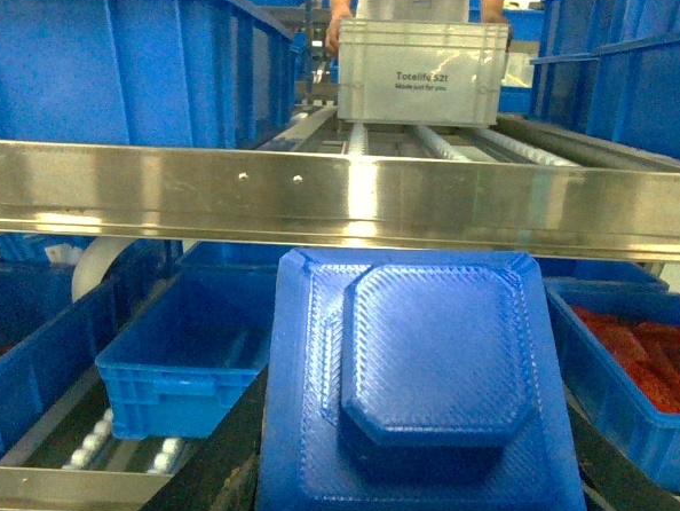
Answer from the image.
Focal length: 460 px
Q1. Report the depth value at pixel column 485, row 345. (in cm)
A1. roughly 6 centimeters

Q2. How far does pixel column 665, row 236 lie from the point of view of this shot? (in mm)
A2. roughly 492 millimeters

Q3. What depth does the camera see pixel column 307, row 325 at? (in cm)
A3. roughly 7 centimeters

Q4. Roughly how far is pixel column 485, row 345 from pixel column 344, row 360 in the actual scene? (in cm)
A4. roughly 2 centimeters

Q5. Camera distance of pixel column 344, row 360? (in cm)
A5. roughly 6 centimeters

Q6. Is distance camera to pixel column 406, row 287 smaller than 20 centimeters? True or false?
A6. true

